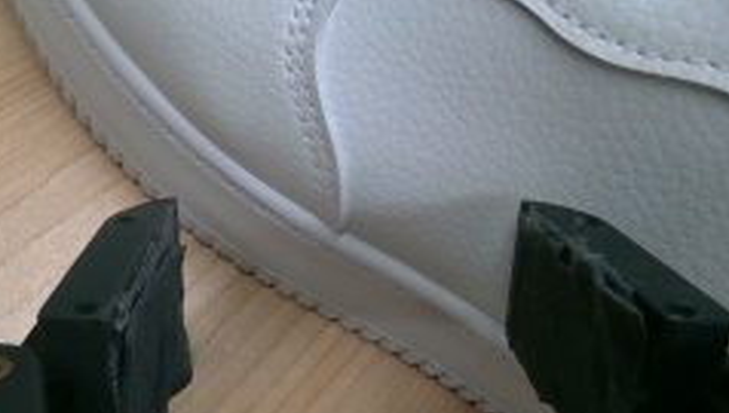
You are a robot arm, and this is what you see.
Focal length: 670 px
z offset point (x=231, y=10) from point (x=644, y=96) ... 2.5 cm
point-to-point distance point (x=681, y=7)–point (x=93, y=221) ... 10.9 cm
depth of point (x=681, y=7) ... 8.9 cm
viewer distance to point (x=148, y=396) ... 7.8 cm
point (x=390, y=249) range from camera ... 12.7 cm
